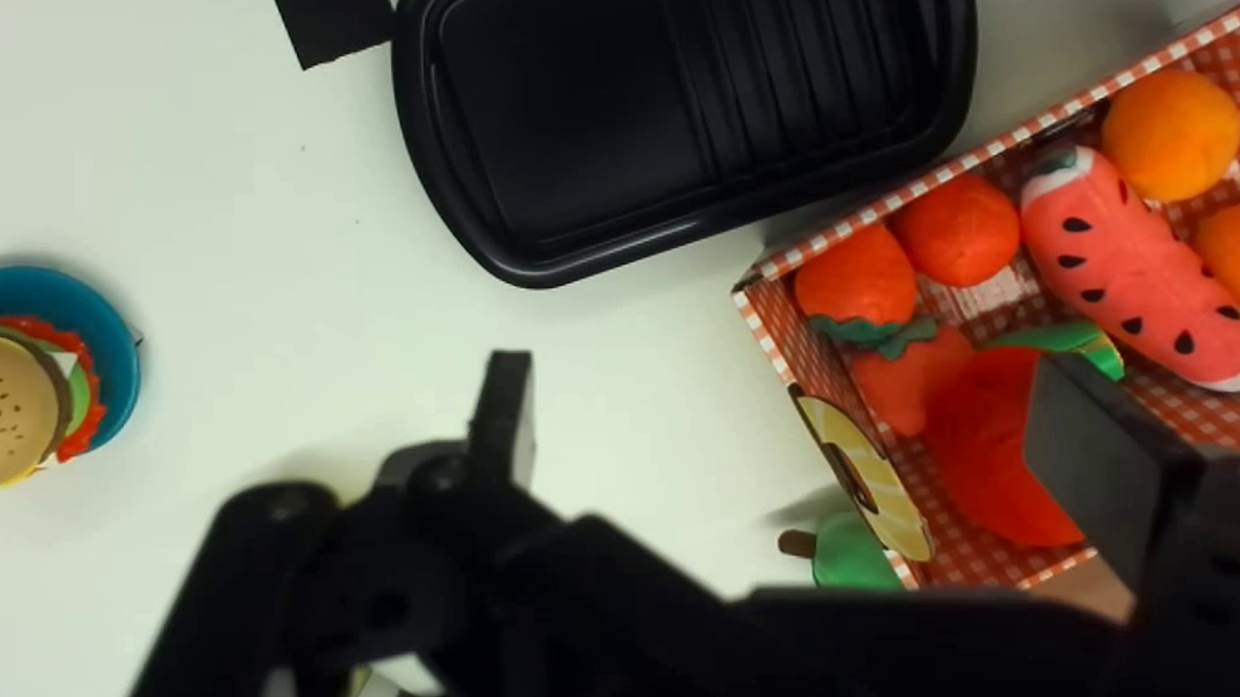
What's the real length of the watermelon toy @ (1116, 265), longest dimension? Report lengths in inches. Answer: Approx. 4.9in
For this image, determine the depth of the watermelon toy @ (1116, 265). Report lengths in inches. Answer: Approx. 16.0in
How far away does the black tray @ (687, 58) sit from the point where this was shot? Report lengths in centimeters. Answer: Approx. 43.5cm
